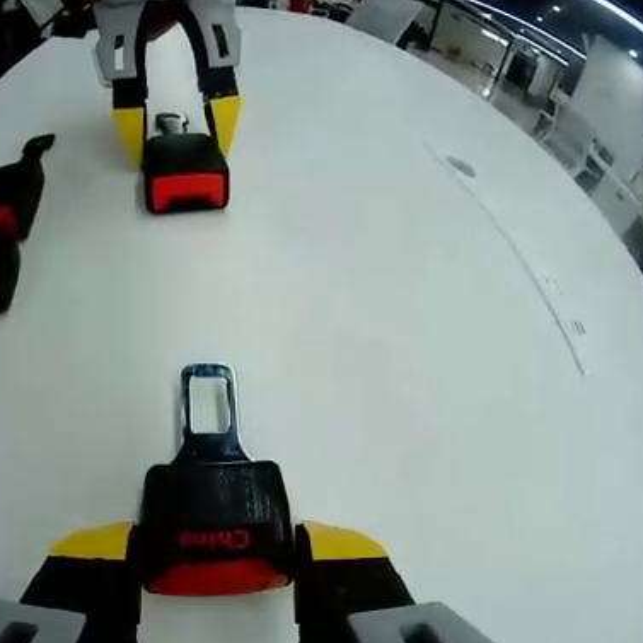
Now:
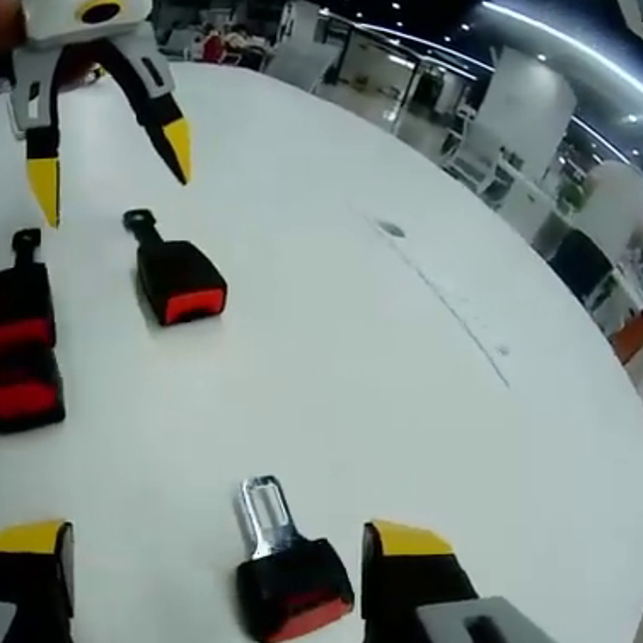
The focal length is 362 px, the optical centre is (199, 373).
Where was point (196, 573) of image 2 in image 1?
[94, 503]
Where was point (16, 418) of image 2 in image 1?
out of view
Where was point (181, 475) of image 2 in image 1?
[114, 376]
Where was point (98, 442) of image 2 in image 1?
[36, 328]
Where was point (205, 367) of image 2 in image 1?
[185, 260]
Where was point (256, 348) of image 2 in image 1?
[258, 248]
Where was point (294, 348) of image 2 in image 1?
[309, 255]
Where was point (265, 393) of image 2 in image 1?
[254, 297]
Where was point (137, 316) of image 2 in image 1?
[126, 206]
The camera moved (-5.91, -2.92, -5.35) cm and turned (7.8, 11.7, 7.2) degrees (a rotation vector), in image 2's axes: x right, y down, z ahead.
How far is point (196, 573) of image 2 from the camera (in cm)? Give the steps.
Match in image 1: (94, 503)
Lens distortion: too large to triangulate
Depth ≈ 17.0 cm
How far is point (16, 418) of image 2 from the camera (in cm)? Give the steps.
Match in image 1: out of view, so can't triangulate
Depth ≈ 18.7 cm
